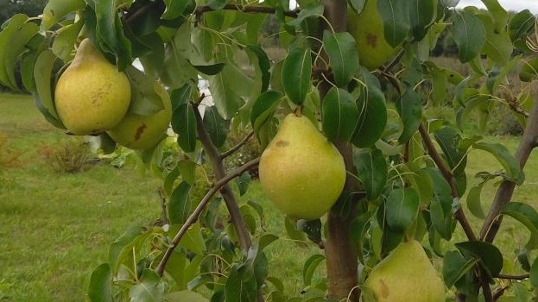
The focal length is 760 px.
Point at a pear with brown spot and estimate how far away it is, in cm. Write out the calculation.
Position in the image: (301, 170)
Endpoints: (289, 115), (313, 219)
Apparent span = √((313 − 289)² + (219 − 115)²) = 107 px
Real span ≈ 9.6 cm
Depth = focal length × real span ÷ apparent span = 760 × 9.6 ÷ 107 = 68.2 cm
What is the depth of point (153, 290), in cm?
72.0
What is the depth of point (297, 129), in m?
0.703
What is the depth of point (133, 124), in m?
0.719
